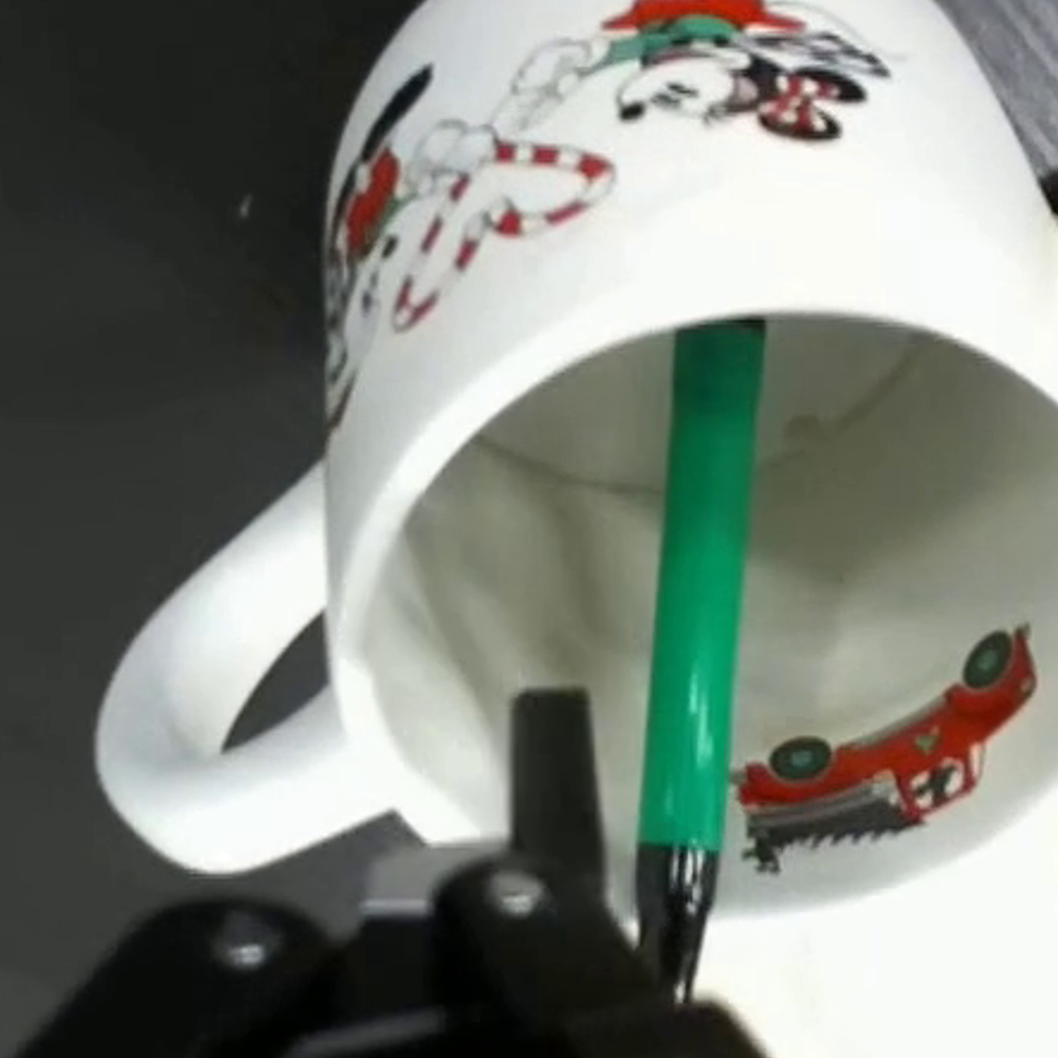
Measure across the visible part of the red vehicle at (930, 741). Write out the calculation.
Actual size: about 3.9 cm
Edges: (750, 837), (1037, 686)
Size in the image = sqrt((1037 - 750)^2 + (837 - 686)^2) = 324 px
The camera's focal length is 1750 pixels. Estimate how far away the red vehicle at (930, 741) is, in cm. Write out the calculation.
Depth = focal length * actual size / size in the image = 1750 * 3.9 / 324 = 21.1 cm
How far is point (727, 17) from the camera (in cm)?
19.8
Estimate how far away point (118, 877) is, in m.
0.355
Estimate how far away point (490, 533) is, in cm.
25.7
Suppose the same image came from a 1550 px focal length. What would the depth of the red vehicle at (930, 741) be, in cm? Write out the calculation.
Depth = focal length * actual size / size in the image = 1550 * 3.9 / 324 = 18.7 cm
